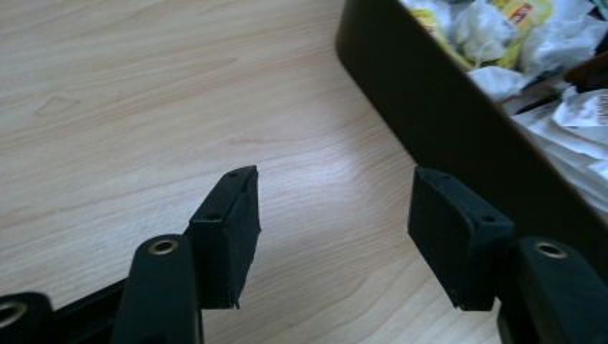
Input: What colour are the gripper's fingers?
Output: The gripper's fingers are black.
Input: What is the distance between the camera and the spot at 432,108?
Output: Approximately 15.4 cm.
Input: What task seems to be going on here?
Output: The open gripper may be about to pick something up or put something down near the box, but no object is in its grasp yet.
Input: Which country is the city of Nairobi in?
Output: Nairobi is in Kenya.
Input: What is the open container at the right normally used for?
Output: Holding and storing items
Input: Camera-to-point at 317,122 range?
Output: Approximately 18.5 cm.
